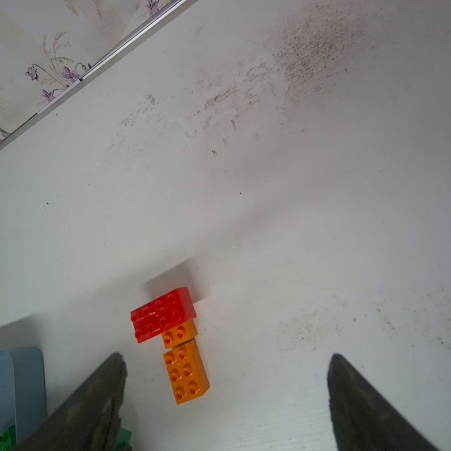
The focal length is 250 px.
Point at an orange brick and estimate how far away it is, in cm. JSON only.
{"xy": [182, 359], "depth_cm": 25.9}
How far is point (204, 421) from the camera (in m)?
0.265
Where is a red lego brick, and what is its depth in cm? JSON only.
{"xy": [170, 311], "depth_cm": 25.4}
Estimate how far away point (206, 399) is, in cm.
26.8
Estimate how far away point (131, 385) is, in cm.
29.9
